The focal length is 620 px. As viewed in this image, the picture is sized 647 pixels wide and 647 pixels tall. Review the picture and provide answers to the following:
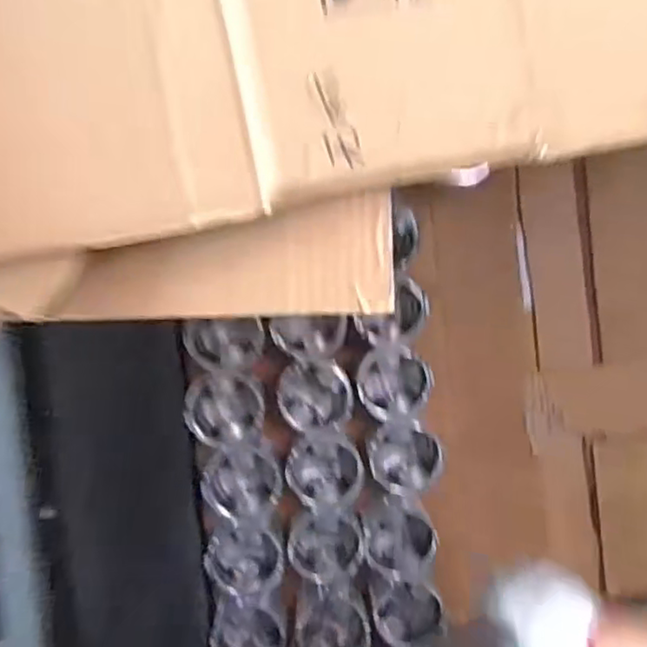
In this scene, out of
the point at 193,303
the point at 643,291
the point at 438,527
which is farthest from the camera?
the point at 643,291

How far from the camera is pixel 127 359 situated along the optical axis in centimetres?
74.5

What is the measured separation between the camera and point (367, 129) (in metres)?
0.34

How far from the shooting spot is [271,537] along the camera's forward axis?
31.64 inches

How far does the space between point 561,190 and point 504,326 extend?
20.5 centimetres

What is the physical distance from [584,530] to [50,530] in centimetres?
76.0

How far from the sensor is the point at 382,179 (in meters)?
0.35

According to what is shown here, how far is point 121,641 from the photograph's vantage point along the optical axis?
2.115 ft

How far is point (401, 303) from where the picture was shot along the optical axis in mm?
807

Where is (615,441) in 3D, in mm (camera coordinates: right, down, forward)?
(418, 167, 887)

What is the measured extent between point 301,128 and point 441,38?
9.4cm

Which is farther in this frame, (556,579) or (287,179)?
(556,579)

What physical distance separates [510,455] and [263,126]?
686 mm

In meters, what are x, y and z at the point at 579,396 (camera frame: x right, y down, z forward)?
(0.367, 0.102, 0.887)

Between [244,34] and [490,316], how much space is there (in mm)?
635

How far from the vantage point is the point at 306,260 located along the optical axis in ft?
1.18

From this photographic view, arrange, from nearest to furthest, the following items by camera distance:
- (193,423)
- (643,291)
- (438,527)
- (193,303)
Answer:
(193,303) → (193,423) → (438,527) → (643,291)

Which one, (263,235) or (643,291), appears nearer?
(263,235)

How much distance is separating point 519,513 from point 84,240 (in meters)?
0.75

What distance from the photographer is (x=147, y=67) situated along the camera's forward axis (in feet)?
1.06

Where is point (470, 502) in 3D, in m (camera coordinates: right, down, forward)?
(0.205, 0.246, 0.867)

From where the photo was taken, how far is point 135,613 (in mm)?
675

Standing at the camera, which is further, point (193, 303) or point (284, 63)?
point (193, 303)
